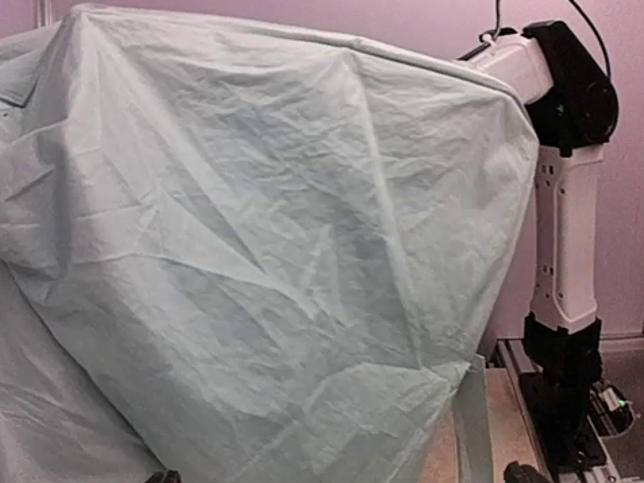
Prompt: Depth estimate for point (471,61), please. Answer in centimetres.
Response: Its depth is about 34.9 centimetres.

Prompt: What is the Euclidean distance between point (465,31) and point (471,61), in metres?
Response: approx 0.322 metres

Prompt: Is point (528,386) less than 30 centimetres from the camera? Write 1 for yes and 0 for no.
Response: 0

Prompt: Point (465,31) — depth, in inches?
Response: I'd say 24.3 inches.

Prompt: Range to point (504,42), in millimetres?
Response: Estimated at 346 millimetres.

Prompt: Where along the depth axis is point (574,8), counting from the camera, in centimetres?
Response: 57.8 centimetres.

